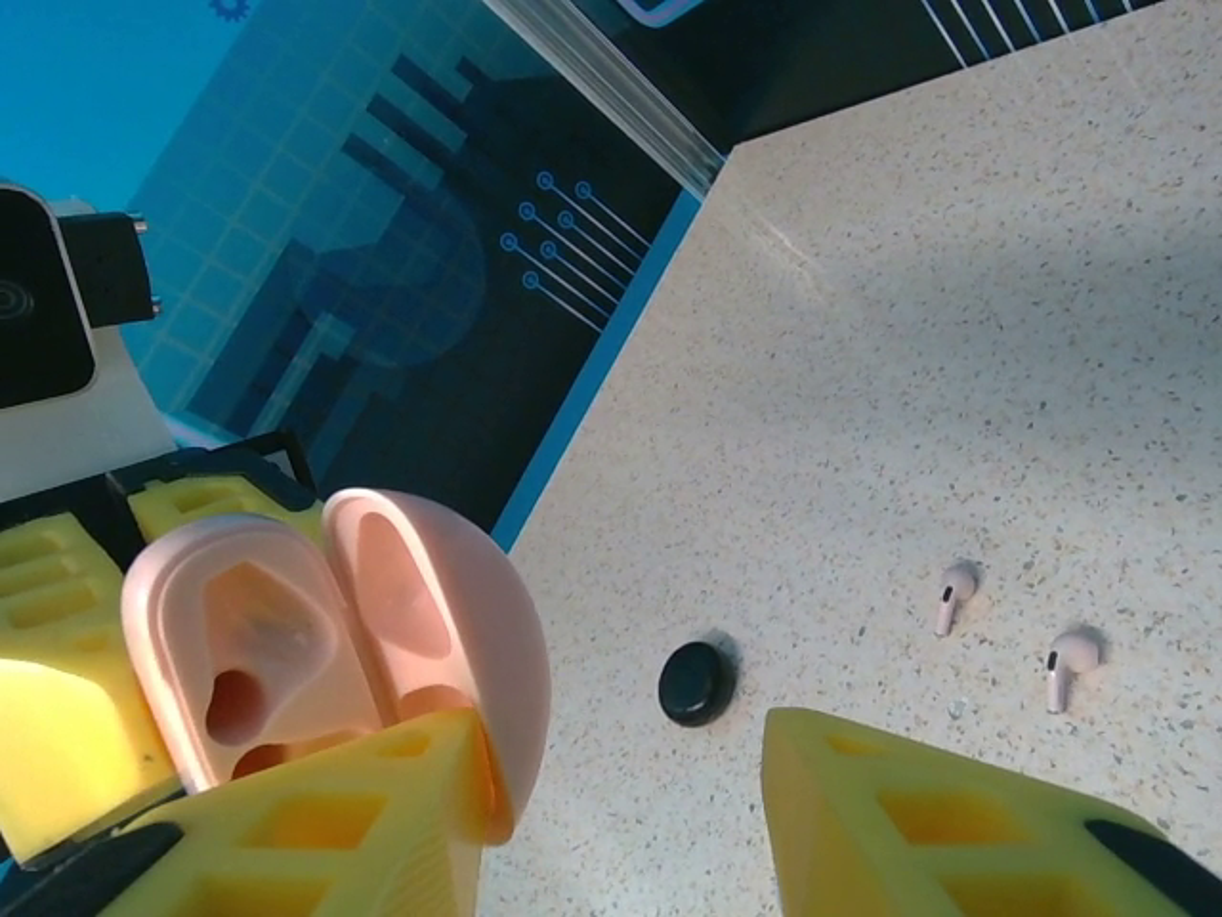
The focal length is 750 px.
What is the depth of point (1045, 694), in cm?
30.1
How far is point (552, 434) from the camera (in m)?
0.786
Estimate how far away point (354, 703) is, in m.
0.099
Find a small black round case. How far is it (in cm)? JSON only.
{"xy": [695, 682], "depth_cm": 42.2}
